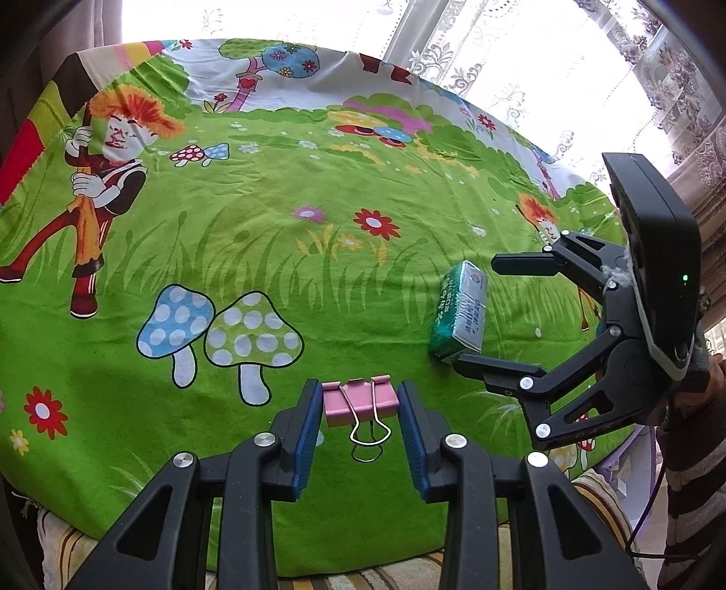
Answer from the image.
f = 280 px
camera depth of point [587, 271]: 134 millimetres.
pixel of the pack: [459, 313]
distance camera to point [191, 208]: 180 millimetres.
